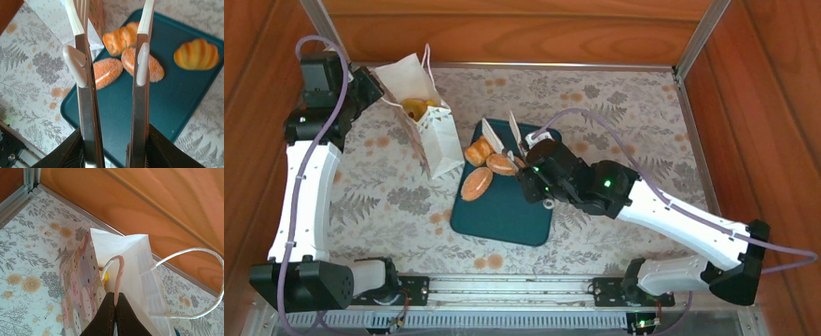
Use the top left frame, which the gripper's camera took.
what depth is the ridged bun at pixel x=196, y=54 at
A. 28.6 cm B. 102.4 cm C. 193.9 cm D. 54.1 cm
A
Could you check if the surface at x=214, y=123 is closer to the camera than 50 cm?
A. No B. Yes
B
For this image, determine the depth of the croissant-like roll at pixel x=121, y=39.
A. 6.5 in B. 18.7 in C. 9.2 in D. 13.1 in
D
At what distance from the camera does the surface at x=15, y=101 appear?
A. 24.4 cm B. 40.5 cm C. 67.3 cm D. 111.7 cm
B
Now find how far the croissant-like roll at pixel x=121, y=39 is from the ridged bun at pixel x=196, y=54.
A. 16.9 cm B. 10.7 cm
A
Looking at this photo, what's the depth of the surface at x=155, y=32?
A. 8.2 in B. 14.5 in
B
